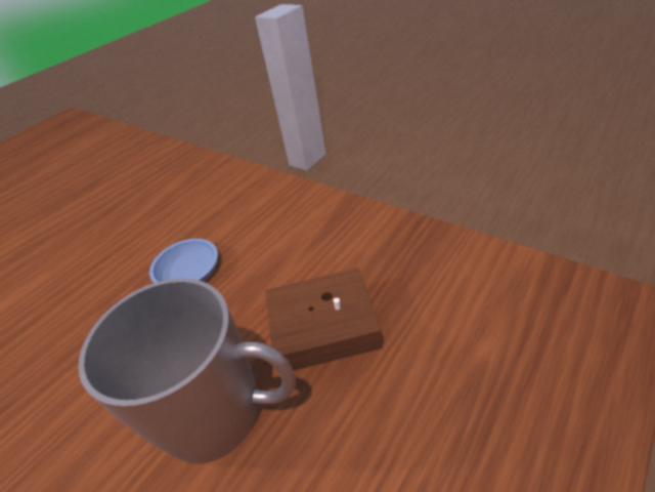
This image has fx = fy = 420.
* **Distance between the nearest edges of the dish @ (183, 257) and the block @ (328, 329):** 3.3 in
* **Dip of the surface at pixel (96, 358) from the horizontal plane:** 90°
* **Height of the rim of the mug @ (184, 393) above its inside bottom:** 4.3 in
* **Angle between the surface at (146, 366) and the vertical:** 5°
